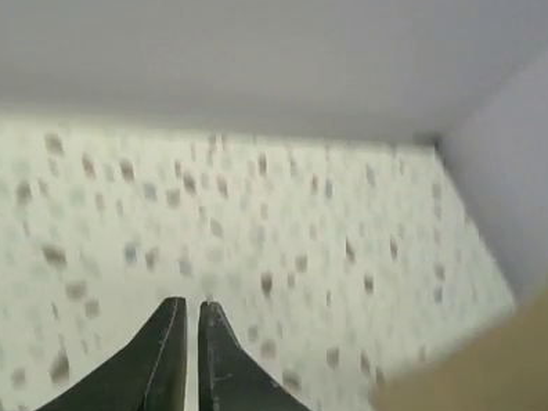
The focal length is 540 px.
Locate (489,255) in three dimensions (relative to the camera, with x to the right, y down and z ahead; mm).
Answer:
(304, 72, 795)

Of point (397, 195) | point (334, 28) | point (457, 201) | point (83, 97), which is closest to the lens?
point (83, 97)

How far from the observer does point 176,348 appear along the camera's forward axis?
0.339 feet

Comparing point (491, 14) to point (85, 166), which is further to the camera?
point (491, 14)

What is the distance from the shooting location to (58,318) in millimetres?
436

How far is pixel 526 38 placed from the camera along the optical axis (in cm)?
76.3

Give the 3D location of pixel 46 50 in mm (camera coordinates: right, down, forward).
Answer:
(-216, -147, 496)

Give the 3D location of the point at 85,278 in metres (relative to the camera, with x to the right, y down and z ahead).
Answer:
(-0.169, 0.066, 0.468)

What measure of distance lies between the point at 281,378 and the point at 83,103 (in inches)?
13.81

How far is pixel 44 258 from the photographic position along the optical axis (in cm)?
45.9

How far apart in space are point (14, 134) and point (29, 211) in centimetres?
8.9

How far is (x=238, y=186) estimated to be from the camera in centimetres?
62.5

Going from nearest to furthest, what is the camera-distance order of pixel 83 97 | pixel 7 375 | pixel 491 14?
pixel 7 375
pixel 83 97
pixel 491 14

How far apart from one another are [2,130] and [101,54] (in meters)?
0.123

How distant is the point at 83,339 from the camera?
0.437 m

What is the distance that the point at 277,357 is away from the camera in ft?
1.717

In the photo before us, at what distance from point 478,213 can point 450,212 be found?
0.343 ft

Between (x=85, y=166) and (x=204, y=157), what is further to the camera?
(x=204, y=157)

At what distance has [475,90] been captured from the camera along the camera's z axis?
0.838 metres

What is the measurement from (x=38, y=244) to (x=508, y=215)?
0.681m

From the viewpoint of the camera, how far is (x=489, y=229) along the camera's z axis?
2.859 feet

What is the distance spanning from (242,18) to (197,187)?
18.2 cm

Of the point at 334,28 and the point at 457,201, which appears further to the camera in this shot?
the point at 457,201
